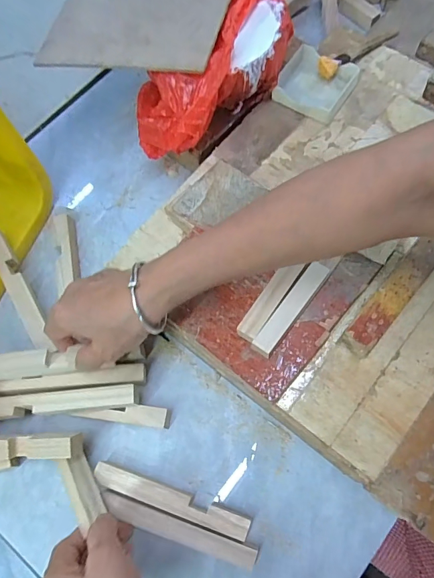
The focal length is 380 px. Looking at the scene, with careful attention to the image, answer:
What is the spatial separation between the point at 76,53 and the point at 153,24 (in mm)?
80

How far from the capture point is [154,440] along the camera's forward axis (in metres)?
0.361

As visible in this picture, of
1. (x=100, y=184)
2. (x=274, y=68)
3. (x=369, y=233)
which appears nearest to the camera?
(x=369, y=233)

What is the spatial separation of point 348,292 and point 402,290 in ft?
0.161

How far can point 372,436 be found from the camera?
30.0cm

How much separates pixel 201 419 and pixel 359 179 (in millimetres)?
256

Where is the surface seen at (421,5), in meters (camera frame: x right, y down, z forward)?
(0.274, -0.364, 0.537)

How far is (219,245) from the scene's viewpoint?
0.274m

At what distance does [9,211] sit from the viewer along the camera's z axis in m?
0.477

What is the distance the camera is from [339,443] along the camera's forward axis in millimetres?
301

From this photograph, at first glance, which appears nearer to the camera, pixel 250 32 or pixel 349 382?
pixel 349 382

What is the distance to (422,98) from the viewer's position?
436mm

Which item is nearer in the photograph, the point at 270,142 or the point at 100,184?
the point at 270,142

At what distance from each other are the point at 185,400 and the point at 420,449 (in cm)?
22.9

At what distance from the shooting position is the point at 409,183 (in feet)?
0.762

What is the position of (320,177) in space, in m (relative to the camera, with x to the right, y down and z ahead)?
(0.069, -0.069, 0.254)

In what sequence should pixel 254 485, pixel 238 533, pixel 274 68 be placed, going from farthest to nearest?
pixel 274 68, pixel 254 485, pixel 238 533

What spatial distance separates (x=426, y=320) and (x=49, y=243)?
1.351ft

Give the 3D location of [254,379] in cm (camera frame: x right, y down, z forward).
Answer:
(3.4, 8.1, 31.6)

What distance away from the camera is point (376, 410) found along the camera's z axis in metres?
0.308

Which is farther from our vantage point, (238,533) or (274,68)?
(274,68)

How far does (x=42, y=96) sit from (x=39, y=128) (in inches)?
2.11

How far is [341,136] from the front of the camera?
1.427ft
